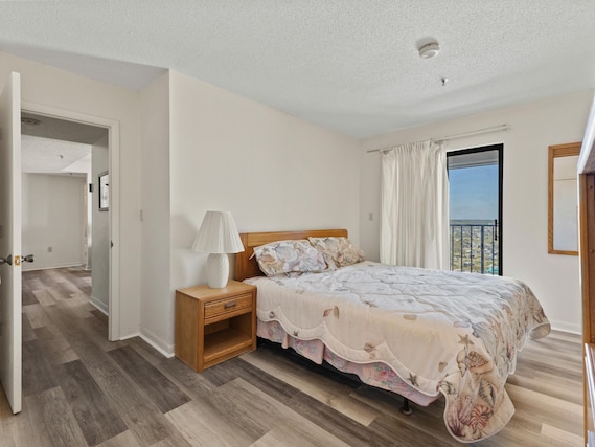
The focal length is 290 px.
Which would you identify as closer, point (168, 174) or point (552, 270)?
point (168, 174)

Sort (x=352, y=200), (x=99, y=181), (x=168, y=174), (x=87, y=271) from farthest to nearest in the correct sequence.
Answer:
(x=87, y=271), (x=352, y=200), (x=99, y=181), (x=168, y=174)

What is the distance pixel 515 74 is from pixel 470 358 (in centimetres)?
247

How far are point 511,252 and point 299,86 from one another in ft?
9.72

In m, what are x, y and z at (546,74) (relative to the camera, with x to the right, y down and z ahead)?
(2.17, -1.30, 2.53)

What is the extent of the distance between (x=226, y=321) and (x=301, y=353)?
956 millimetres

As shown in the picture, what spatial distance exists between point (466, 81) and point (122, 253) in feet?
11.9

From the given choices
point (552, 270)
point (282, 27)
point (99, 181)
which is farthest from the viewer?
point (99, 181)

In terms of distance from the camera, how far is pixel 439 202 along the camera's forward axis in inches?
143

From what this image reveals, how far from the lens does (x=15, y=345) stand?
1.67m

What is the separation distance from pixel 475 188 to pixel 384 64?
8.53 ft

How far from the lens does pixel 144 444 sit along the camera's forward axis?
1.49 m

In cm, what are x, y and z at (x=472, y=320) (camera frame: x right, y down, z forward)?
(98, 55, 163)

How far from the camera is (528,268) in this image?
3166 millimetres

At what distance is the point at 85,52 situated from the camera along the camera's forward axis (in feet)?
7.12

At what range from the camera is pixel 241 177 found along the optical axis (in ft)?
9.78

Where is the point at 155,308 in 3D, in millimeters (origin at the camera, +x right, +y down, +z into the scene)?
(-1318, 784, 2650)

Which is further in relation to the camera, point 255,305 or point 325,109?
point 325,109

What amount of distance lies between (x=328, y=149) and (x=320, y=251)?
1.61 m

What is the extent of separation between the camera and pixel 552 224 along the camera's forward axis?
3009mm

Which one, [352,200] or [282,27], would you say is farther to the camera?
[352,200]

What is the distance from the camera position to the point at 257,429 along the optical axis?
5.26 feet

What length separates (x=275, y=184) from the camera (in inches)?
132
